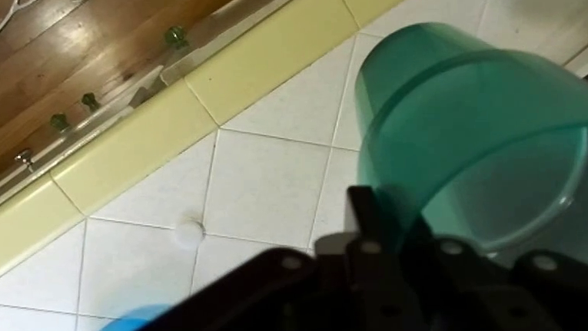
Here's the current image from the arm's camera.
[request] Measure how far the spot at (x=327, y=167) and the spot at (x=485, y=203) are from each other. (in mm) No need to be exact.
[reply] 332
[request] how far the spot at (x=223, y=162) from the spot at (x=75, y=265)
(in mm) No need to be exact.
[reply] 180
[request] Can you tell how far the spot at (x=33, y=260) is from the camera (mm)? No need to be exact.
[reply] 541
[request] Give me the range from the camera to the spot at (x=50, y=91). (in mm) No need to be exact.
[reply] 1401
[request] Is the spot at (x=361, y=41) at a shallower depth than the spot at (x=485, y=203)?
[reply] no
